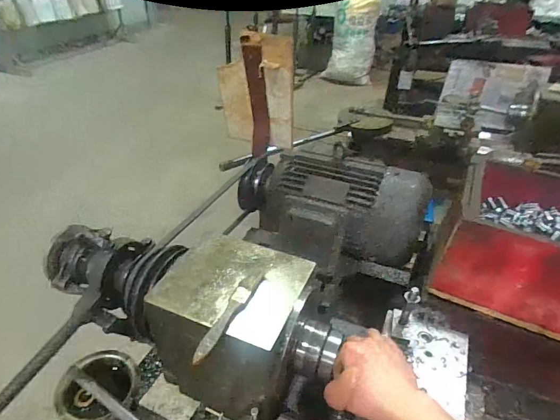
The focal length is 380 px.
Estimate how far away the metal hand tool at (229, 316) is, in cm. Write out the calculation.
Opposite edges: (257, 272), (195, 365)
Real size across the view ≈ 13.1 cm
Size in pixels = √((257 - 195)² + (365 - 272)²) = 112 px
Depth = focal length · real size / size in pixels = 380 · 13.1 / 112 = 44.4 cm
